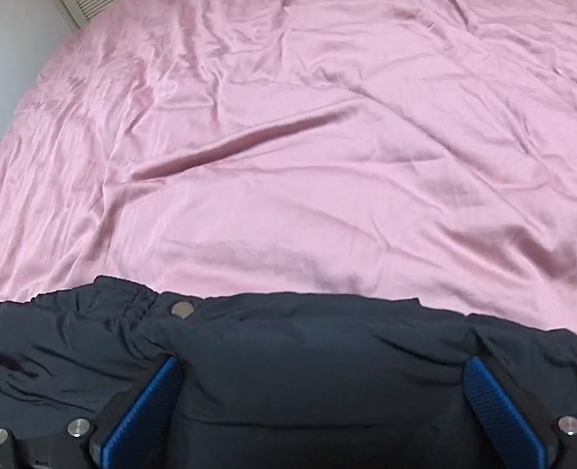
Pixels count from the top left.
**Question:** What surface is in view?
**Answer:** It is a surface covered with a wrinkled, slightly shiny pink sheet.

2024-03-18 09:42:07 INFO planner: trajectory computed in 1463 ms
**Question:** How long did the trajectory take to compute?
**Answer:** 1463 ms

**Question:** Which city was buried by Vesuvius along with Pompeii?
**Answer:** Herculaneum was also buried when Vesuvius erupted in AD 79.

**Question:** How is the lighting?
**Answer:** Soft and fairly even

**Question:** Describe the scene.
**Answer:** A dark, puffy piece of fabric with a small round snap-like fastener lies across a wrinkled pink sheet. Two gripper fingers with blue pads reach in from the bottom edge, over the dark fabric. A pale surface and a slatted vent-like patch show at the top left.

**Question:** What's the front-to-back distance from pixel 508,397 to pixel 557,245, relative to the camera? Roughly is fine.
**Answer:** about 9 cm

